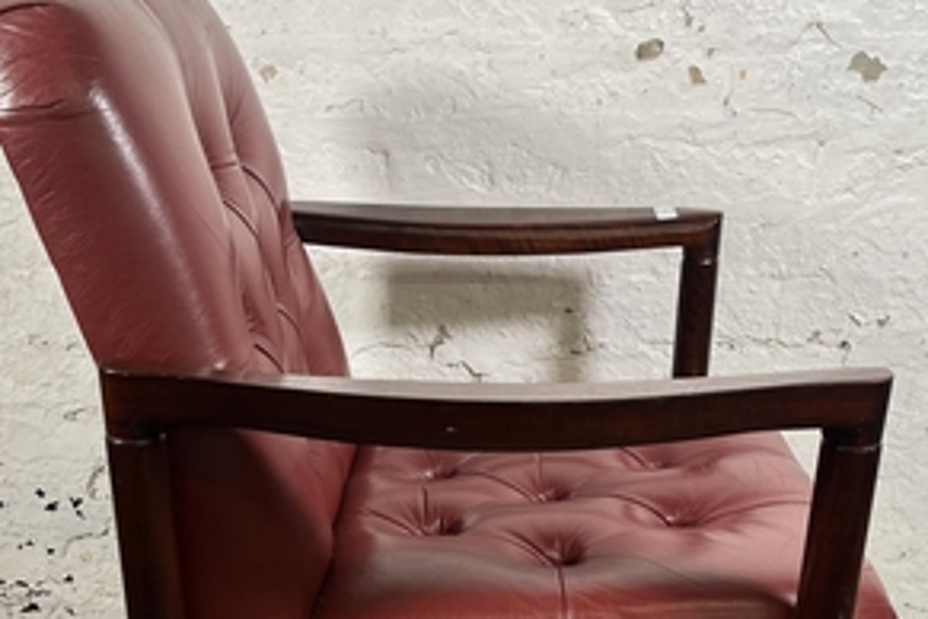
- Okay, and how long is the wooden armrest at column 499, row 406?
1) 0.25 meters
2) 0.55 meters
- 2
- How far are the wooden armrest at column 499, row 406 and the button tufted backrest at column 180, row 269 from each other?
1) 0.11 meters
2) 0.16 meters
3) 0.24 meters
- 3
